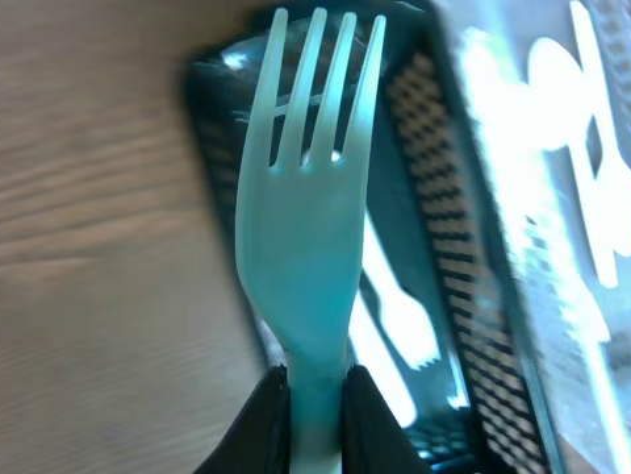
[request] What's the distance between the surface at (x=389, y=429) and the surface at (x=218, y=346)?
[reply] 23.6 centimetres
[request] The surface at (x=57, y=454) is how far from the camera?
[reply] 27.8 centimetres
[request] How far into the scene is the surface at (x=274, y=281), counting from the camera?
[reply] 8.7 centimetres
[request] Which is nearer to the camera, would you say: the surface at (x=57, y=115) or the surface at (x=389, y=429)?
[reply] the surface at (x=389, y=429)
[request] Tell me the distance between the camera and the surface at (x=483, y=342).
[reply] 26.5 centimetres
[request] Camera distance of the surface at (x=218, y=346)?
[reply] 28.3 centimetres
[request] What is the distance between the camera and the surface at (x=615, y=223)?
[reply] 29.6 centimetres
